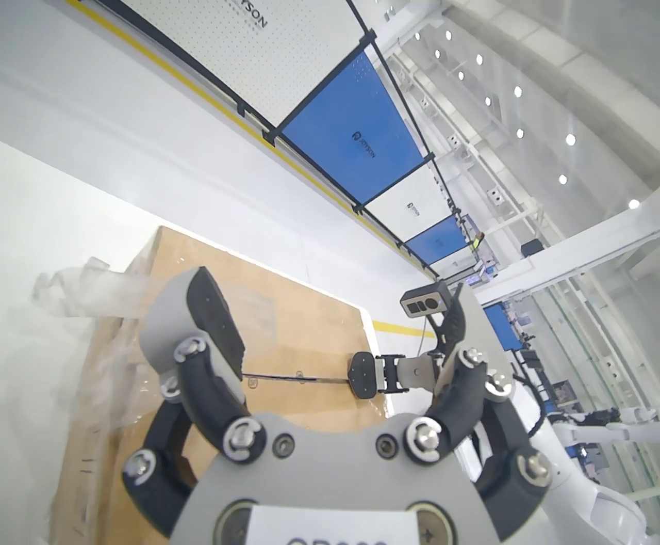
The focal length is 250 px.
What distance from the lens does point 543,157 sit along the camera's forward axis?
16.141 feet

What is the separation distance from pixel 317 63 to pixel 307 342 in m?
2.263

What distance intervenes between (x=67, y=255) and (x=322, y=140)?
246.7cm

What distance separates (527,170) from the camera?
17.272ft

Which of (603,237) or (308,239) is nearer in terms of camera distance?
(308,239)

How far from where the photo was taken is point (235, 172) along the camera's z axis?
1646 mm

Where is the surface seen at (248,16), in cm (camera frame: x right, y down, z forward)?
(-56.8, -167.1, 148.9)

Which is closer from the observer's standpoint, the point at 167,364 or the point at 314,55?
the point at 167,364

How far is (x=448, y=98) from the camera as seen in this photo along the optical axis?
5.145 meters

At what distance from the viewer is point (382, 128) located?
2.374m

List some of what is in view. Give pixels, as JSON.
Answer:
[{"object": "crumpled clear tape strip", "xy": [88, 298]}]

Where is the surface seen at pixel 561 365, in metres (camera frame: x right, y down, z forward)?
(4.850, 1.985, 4.976)

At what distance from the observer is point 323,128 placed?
7.416 feet

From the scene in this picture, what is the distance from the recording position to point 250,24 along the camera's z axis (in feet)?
5.003

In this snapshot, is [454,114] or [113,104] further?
[454,114]

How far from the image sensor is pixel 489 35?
4249mm

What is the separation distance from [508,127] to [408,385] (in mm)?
6996

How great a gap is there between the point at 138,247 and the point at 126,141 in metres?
1.183
